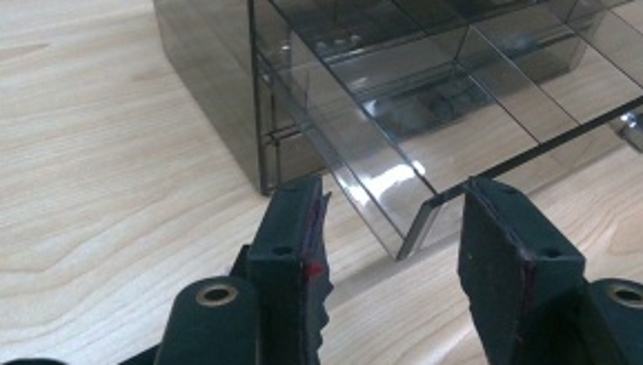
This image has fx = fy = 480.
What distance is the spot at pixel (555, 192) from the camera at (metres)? I'd estimate 0.249 m.
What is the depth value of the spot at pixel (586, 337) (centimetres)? The depth is 6.8 cm.
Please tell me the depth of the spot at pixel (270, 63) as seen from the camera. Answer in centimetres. 17.7 cm.
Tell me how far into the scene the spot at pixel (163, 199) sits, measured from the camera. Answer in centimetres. I'd estimate 23.2 cm.
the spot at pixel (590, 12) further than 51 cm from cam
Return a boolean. false
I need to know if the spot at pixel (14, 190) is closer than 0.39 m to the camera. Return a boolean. true
